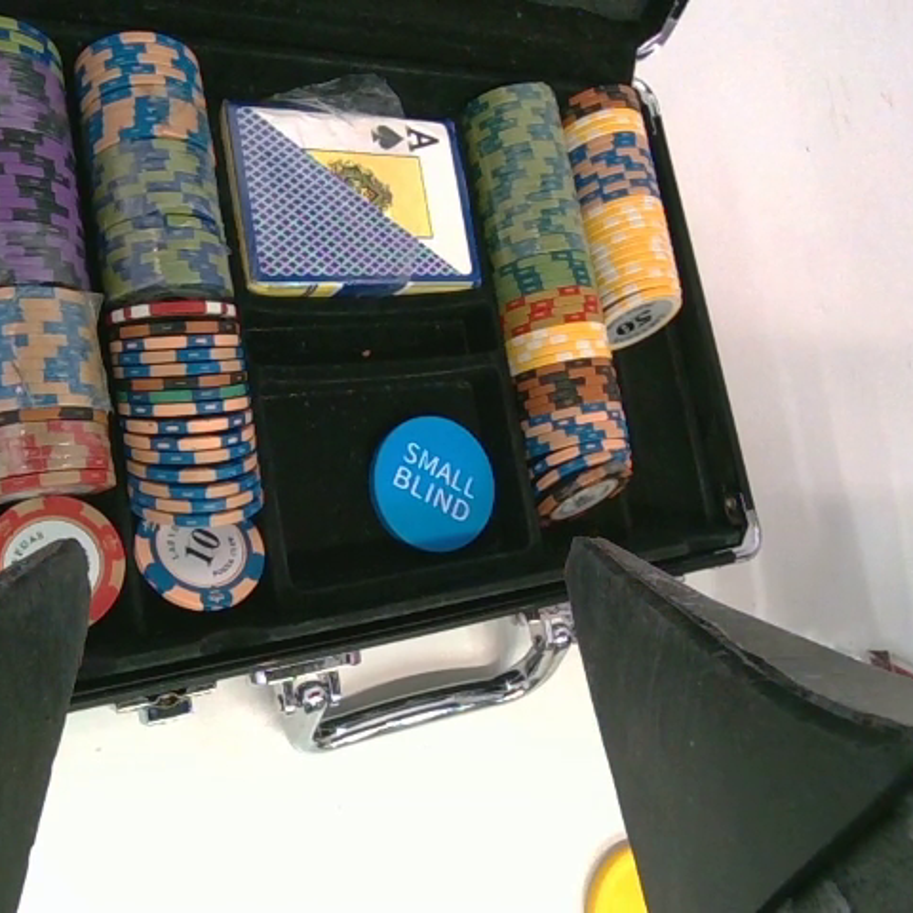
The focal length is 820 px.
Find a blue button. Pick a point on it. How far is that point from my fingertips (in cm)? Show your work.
Where the fingertips would meet: pixel (328, 557), depth ≈ 14.9 cm
Blue button: pixel (430, 465), depth ≈ 29.6 cm
Forward = object depth - fingertip depth = 29.6 - 14.9 = 14.7 cm
Right of the fingertips ≈ 3.5 cm
Down from the fingertips ≈ -1.6 cm
Straight-line distance = √(forward² + right² + down²) = √(14.7² + 3.5² + (-1.6)²) = 15.2 cm
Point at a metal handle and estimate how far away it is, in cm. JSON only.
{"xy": [324, 727], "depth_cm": 26.9}
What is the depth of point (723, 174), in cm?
41.3
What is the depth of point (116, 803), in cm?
24.8
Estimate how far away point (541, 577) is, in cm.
27.4
